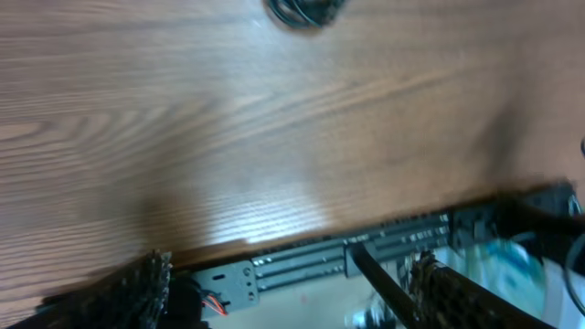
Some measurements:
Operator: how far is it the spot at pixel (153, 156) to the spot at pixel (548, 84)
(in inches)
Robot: Around 23.1 inches, point to point.
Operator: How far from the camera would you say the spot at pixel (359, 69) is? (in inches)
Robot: Estimated at 15.1 inches.
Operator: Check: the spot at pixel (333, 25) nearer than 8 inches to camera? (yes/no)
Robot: no
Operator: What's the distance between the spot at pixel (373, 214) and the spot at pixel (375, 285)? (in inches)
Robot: That's roughly 4.3 inches.
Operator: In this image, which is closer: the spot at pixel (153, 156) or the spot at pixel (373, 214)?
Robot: The spot at pixel (153, 156) is the nearer one.
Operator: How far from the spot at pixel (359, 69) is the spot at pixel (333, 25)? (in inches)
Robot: roughly 2.5 inches
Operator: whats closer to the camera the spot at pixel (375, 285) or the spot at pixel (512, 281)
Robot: The spot at pixel (375, 285), I think.
